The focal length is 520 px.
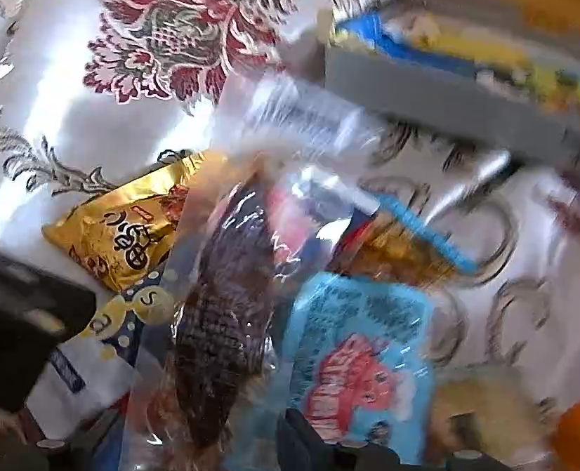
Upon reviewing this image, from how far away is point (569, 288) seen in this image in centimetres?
23.2

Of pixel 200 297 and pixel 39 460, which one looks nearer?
pixel 39 460

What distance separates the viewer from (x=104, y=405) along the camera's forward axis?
6.38 inches

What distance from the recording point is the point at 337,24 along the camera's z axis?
0.358 metres

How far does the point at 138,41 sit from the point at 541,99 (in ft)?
1.017

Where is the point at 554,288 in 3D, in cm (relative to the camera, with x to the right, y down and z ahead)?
(13.0, 2.2, 23.2)

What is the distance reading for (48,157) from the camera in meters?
0.256

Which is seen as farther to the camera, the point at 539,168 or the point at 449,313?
the point at 539,168

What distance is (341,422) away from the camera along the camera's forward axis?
0.567 ft

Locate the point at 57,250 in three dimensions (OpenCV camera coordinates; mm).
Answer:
(-108, 6, 230)

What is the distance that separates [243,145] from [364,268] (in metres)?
0.135

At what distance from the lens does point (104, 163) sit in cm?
27.5

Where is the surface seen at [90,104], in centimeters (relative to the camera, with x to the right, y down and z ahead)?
(-11.7, -8.1, 29.2)

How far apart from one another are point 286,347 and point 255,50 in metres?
0.226

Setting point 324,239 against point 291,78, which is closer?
point 324,239

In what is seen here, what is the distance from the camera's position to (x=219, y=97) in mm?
326

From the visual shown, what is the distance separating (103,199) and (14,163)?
4.8 cm

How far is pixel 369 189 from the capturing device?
27.3 cm

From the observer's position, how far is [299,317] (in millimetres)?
206

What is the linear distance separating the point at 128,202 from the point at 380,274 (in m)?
0.124

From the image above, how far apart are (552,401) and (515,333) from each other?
0.119 feet

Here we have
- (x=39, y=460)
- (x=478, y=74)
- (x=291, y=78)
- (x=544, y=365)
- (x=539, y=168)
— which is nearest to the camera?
(x=39, y=460)

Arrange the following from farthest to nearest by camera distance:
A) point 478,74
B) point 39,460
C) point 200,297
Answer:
point 478,74 → point 200,297 → point 39,460
